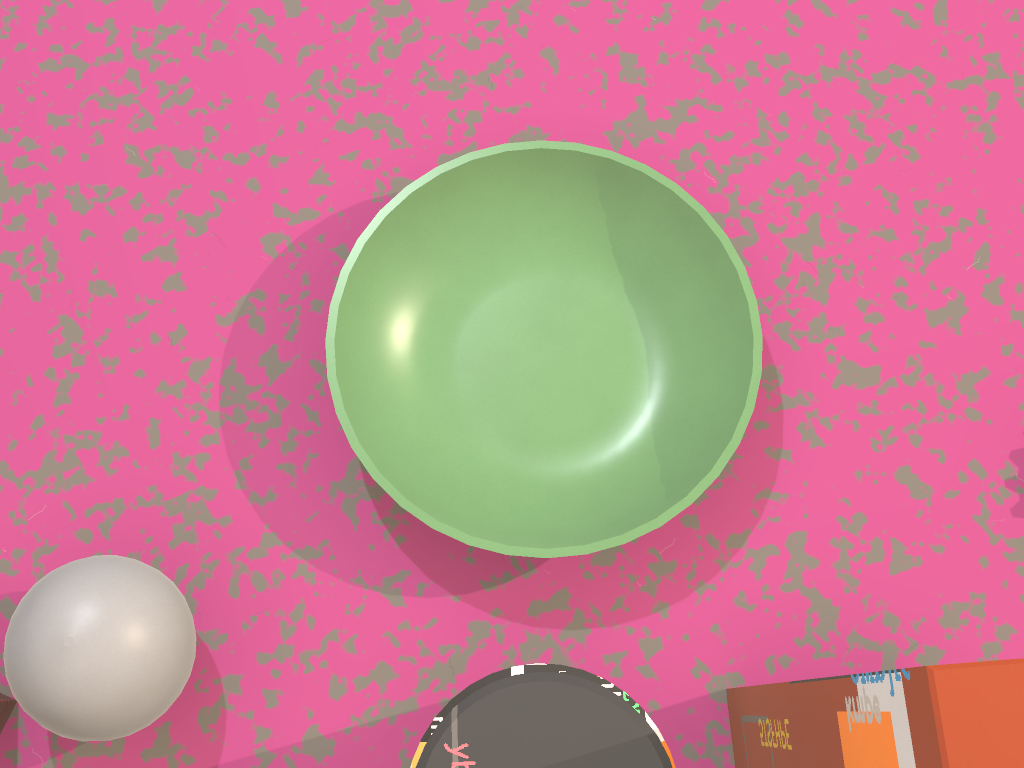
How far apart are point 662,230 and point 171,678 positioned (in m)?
0.22

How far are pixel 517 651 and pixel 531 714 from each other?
0.489ft

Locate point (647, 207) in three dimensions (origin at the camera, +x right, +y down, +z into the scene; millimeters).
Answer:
(48, -62, 416)

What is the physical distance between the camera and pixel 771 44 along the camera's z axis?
0.46 metres

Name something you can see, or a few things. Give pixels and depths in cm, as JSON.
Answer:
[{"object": "bowl", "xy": [544, 349], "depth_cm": 42.0}]

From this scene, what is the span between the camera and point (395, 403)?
40.7cm

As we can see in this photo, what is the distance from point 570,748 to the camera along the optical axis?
246mm

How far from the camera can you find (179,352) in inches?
16.73

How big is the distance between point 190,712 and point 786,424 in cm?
22.5

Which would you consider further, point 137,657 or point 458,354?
point 458,354

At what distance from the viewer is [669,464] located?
397 mm

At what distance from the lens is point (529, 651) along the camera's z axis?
39.6cm

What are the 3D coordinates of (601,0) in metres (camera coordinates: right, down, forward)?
(0.035, -0.150, 0.462)

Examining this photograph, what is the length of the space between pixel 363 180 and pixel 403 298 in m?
0.06

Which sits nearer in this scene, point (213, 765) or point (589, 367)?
point (213, 765)

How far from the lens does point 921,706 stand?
0.657 feet

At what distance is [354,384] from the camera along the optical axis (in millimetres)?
398

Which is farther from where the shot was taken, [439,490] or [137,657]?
[439,490]
